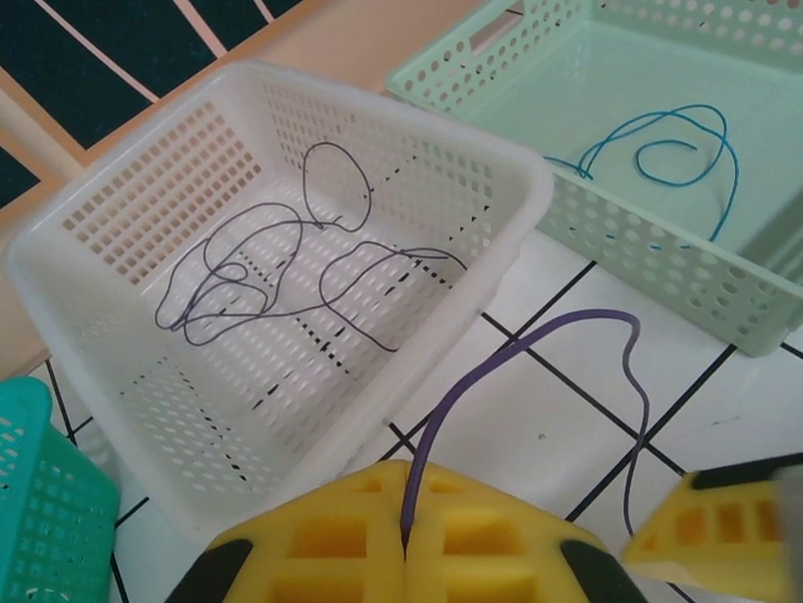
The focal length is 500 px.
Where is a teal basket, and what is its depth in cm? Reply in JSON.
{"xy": [59, 501], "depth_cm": 28.5}
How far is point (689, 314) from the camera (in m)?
0.303
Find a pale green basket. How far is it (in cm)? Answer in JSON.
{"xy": [547, 74], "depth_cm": 46.9}
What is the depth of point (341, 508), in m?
0.073
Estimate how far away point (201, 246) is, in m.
0.467
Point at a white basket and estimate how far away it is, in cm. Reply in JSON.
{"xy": [464, 191], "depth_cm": 32.4}
